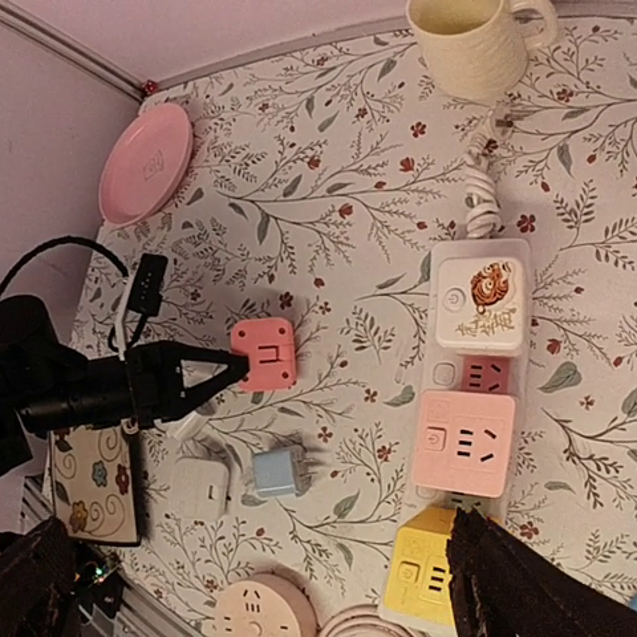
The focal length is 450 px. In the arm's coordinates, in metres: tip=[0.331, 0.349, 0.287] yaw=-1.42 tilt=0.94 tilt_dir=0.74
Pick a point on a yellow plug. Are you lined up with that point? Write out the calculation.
Yellow plug: pixel (420, 576)
Where the gripper would land, going straight down: (457, 476)
Error right in the picture ≈ -0.025 m
Error up in the picture ≈ -0.062 m
Picture right, in the arm's axes = (cos(yaw), sin(yaw)) = (cos(-1.42), sin(-1.42)) = (0.150, -0.989)
Picture up, in the arm's axes = (-sin(yaw), cos(yaw)) = (0.989, 0.150)
Move = error right × picture right + error up × picture up = -0.025 × (0.150, -0.989) + (-0.062) × (0.989, 0.150) = (-0.065, 0.015) m
Goal = tip + move = (0.331, 0.349) + (-0.065, 0.015) = (0.266, 0.364) m
Distance to move = √((-0.065)² + 0.015²) = 0.067 m
Lined up (within 0.02 m)? 0.067 ≥ 0.02, so no
